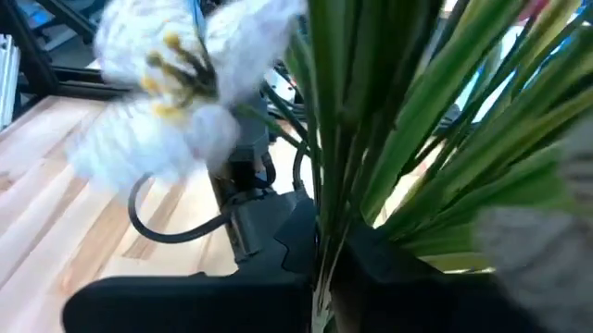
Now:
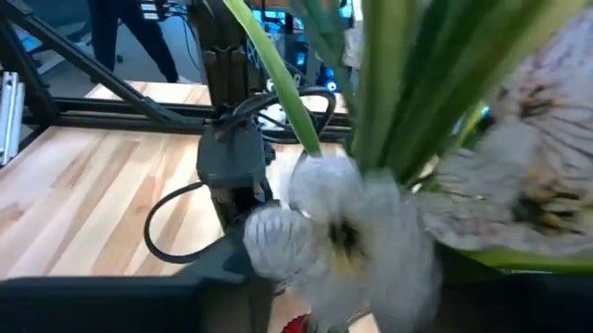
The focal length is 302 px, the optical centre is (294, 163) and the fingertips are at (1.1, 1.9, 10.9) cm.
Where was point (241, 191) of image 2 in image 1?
[239, 168]
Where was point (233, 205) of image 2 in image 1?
[231, 183]
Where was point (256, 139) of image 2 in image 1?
[257, 109]
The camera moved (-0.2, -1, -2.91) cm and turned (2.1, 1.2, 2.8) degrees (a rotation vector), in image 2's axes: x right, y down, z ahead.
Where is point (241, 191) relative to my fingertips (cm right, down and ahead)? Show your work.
Same point in image 1: (239, 168)
Lens distortion: small
Corrected for the turn = (239, 168) rotated by (-2.1, -1.2, -2.8) degrees = (233, 182)
Disparity in y = 182 - 191 = -9 px, too small to triangulate
Depth by eye ≈ 27.6 cm
Right of the camera = (x - centre x) * depth / focal length = (241 - 294) * 27.6 / 302 = -4.8 cm
Down from the camera = (y - centre y) * depth / focal length = (191 - 163) * 27.6 / 302 = 2.6 cm
From the fingertips = (right, down, depth) - fingertips = (-4.8, 2.6, 27.6) - (1.1, 1.9, 10.9) = (-5.9, 0.7, 16.7) cm
Between the fingers? no
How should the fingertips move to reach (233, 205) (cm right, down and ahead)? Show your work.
Same point in image 1: (231, 183)
Lens distortion: small
Corrected for the turn = (231, 183) rotated by (-2.1, -1.2, -2.8) degrees = (225, 198)
Disparity in x = 225 - 233 = -8 px, too small to triangulate
Depth by eye ≈ 29.2 cm
Right of the camera = (x - centre x) * depth / focal length = (233 - 294) * 29.2 / 302 = -5.9 cm
Down from the camera = (y - centre y) * depth / focal length = (205 - 163) * 29.2 / 302 = 4.1 cm
From the fingertips = (right, down, depth) - fingertips = (-5.9, 4.1, 29.2) - (1.1, 1.9, 10.9) = (-7.0, 2.2, 18.3) cm
Between the fingers? no
